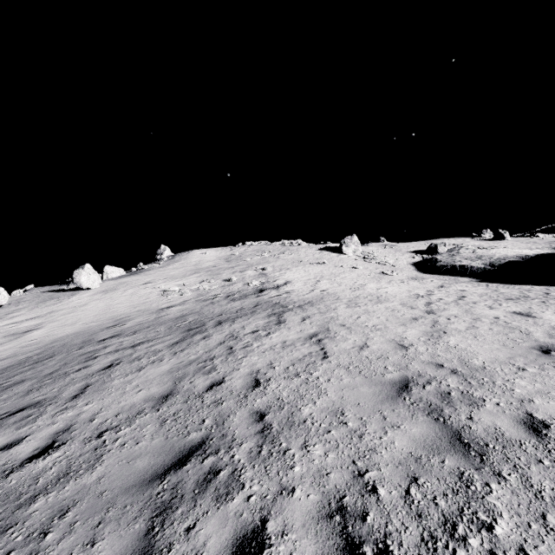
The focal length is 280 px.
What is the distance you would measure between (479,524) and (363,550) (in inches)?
45.5

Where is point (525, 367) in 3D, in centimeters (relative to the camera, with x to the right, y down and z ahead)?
(516, 186, 576)

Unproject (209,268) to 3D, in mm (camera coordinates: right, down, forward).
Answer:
(-8931, -1195, 36406)

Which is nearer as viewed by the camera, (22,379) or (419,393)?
(419,393)

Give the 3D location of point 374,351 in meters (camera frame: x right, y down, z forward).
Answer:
(2.59, 1.99, 7.44)

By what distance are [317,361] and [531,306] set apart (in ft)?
37.4

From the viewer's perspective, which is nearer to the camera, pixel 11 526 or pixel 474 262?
pixel 11 526

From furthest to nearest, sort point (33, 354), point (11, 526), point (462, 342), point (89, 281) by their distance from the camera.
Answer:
point (89, 281) > point (33, 354) > point (462, 342) > point (11, 526)

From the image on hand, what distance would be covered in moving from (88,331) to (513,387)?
1781 centimetres

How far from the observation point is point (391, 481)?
10.7ft

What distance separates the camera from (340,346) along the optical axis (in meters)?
8.10

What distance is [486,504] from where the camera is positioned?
2.84 meters

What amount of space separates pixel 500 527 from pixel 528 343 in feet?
21.0

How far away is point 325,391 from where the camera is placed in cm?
566

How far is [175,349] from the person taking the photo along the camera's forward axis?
987 centimetres

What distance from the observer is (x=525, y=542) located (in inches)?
96.3

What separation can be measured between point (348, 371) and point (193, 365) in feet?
14.5

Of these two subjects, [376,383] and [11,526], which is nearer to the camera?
[11,526]

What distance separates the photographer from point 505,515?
106 inches

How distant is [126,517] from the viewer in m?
3.38

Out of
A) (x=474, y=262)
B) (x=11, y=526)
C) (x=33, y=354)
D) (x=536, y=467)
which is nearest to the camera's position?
(x=536, y=467)

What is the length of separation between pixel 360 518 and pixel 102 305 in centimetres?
2370

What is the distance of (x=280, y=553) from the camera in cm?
264
